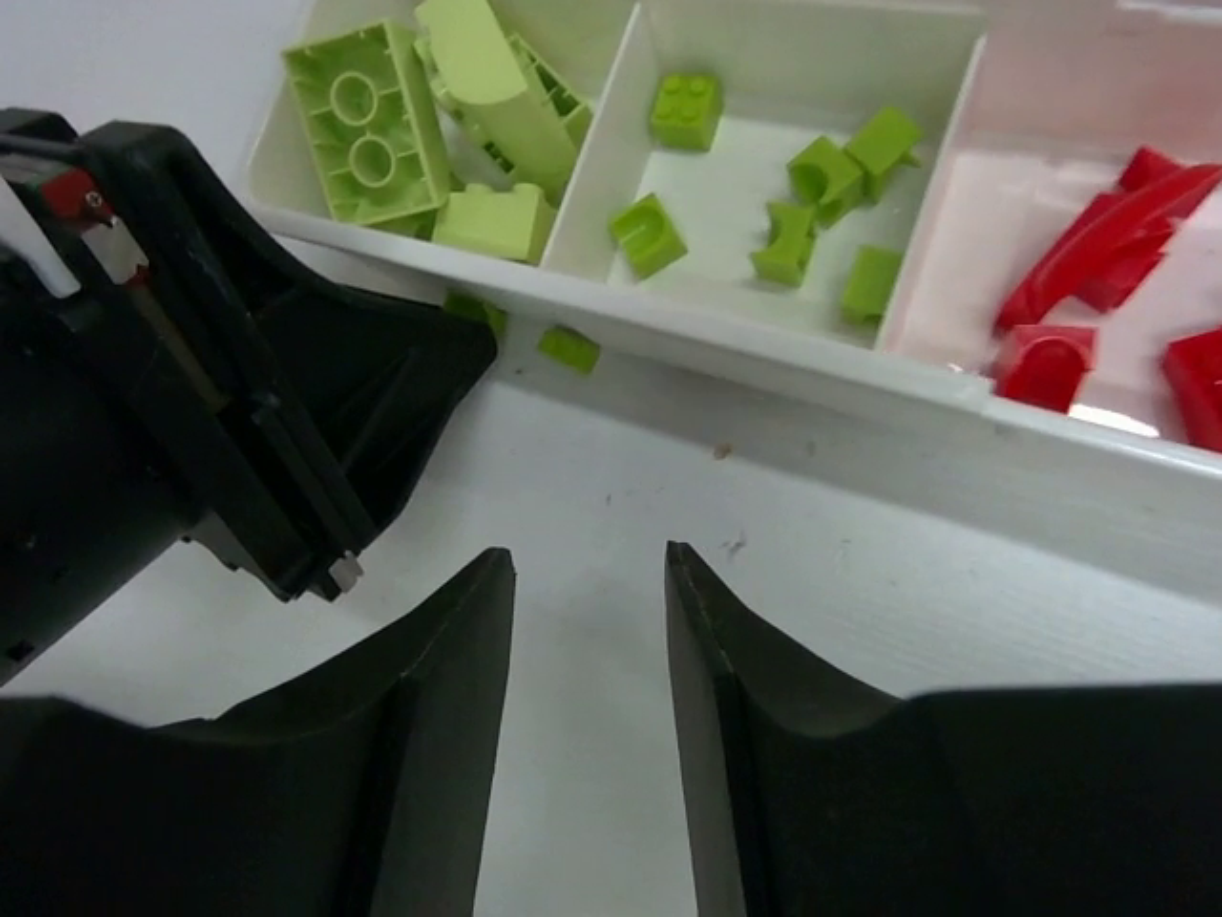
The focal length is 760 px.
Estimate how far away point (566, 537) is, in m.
0.23
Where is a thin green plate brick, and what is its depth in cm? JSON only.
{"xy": [358, 85], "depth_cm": 20.1}
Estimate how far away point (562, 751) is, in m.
0.22
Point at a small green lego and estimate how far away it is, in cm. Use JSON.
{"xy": [652, 243], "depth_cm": 21.6}
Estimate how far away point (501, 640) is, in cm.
12.8
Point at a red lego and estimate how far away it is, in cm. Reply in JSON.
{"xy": [1041, 367], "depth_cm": 16.8}
